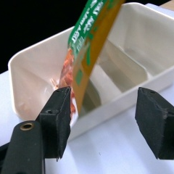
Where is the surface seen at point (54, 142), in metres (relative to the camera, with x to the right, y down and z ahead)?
(-0.015, 0.026, 0.073)

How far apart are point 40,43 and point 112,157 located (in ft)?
0.659

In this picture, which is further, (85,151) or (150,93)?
(85,151)

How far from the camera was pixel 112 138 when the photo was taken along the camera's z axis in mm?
218

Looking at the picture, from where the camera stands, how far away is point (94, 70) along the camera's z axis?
0.315 metres

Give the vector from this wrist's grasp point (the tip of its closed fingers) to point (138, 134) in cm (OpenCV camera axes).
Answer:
(6.0, 5.8, 10.0)

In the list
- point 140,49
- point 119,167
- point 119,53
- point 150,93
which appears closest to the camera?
point 150,93

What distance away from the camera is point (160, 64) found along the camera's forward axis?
272mm

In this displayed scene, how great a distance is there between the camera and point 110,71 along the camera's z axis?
0.987ft

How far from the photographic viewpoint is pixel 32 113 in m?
0.222

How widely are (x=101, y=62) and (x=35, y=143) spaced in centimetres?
27.6

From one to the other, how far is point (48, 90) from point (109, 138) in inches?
5.83

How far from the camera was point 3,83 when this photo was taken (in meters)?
0.371

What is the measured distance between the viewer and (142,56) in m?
0.307

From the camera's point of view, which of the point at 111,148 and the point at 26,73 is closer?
the point at 111,148

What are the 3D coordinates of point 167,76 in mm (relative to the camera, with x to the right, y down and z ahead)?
(110, -14, 214)

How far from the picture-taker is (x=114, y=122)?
0.234 m

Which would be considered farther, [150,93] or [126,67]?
[126,67]

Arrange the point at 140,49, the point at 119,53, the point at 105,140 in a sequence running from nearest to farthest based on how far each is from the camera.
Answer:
1. the point at 105,140
2. the point at 119,53
3. the point at 140,49

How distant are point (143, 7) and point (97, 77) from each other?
141mm

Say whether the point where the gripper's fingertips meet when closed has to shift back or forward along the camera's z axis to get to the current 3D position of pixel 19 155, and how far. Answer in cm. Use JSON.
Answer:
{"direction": "back", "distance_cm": 5.9}

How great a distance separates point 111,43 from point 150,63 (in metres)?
0.083

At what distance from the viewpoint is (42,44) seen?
0.258 meters

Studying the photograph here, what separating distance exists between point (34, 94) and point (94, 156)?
5.59 inches

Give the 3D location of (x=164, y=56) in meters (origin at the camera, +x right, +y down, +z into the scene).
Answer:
(0.127, -0.049, 0.256)

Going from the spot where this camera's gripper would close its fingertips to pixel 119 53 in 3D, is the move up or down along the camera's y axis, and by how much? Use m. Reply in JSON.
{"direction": "up", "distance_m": 0.062}

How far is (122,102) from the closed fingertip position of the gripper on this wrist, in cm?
10.7
